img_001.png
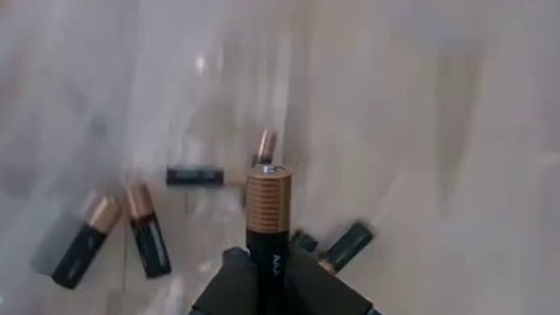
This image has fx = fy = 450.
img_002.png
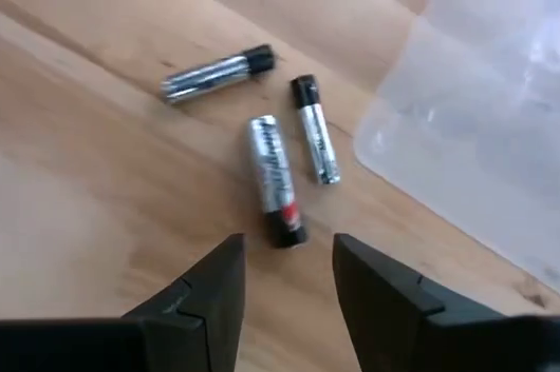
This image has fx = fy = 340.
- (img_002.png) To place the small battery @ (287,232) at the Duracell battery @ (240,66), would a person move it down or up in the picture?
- up
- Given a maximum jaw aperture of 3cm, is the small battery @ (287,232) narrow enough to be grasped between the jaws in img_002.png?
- yes
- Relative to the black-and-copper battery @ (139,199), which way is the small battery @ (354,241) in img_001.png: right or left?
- right
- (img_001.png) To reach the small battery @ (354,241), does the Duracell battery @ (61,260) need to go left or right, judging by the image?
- right
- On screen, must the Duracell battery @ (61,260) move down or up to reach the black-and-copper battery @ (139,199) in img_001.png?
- up
